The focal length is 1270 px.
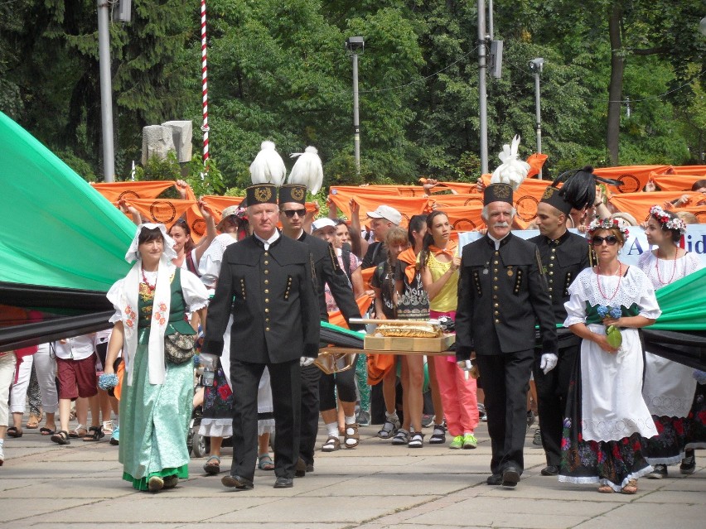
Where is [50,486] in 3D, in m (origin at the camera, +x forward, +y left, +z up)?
(9.26, 2.20, -1.62)

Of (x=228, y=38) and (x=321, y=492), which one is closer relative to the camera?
(x=321, y=492)

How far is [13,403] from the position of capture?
41.2 feet

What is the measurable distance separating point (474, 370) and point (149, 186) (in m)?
8.52

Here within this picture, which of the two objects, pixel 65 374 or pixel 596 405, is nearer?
pixel 596 405

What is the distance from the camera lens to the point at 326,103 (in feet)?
137

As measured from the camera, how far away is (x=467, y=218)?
1596cm

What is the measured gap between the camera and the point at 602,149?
5200 cm

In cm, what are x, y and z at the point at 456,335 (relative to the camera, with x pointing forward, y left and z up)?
(891, -73, -50)

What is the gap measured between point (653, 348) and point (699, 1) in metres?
29.9

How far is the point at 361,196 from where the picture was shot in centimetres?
1714

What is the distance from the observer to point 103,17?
18.3 m

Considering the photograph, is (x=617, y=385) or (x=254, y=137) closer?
(x=617, y=385)

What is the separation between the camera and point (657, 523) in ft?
23.1

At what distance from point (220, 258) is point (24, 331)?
223cm

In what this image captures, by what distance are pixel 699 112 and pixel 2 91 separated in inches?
1378

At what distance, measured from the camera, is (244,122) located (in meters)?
41.2

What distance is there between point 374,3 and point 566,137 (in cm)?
896

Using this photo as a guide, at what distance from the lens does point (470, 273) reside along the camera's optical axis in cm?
889

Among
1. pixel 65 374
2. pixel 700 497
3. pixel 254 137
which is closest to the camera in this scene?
pixel 700 497

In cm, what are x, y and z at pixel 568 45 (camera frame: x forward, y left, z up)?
(4925, -835, 852)

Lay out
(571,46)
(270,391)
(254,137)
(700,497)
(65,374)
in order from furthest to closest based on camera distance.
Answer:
(571,46)
(254,137)
(65,374)
(270,391)
(700,497)

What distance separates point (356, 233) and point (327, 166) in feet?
43.1
